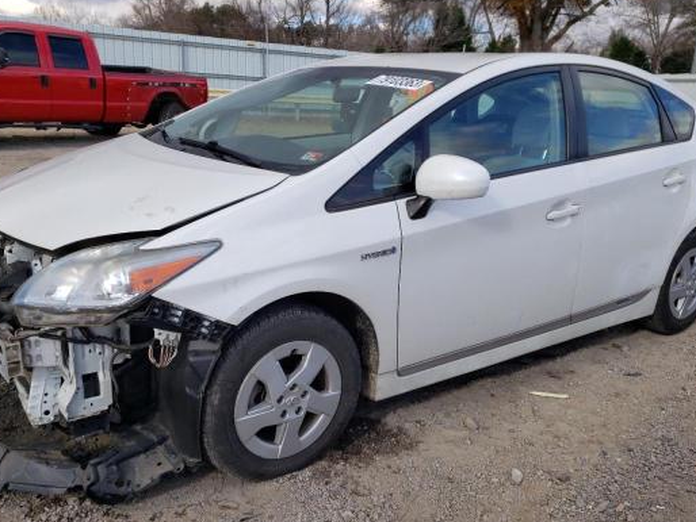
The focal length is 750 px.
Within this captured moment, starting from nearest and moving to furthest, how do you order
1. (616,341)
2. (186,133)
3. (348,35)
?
(186,133) → (616,341) → (348,35)

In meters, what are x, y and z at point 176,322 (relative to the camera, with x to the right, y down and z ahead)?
(-0.59, 0.21, 2.53)

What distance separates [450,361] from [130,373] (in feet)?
4.85

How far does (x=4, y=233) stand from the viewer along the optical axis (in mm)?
2819

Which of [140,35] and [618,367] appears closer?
[618,367]

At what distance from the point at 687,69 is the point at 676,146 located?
5017 cm

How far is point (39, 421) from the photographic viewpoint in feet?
8.44

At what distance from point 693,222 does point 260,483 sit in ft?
10.0

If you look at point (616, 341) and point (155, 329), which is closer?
point (155, 329)

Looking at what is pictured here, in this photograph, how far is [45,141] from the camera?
45.5ft

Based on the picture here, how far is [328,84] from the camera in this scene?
3861mm

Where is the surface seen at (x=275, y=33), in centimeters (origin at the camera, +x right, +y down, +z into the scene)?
(-478, -1499, 4943)

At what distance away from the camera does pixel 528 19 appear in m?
37.4

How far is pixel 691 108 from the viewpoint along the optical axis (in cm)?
471

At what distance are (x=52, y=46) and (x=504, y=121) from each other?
10492 mm

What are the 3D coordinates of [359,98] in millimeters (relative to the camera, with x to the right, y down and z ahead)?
(53, -770, 3552)

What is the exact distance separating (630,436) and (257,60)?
21.1 metres

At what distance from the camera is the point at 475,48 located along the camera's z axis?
45253 millimetres

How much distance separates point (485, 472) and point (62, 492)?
5.54 ft

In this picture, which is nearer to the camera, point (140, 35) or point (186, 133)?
point (186, 133)

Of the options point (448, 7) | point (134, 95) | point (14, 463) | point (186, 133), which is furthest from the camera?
point (448, 7)

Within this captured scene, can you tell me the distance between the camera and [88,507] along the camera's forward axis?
2.74 m

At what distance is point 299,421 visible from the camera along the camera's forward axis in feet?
9.63
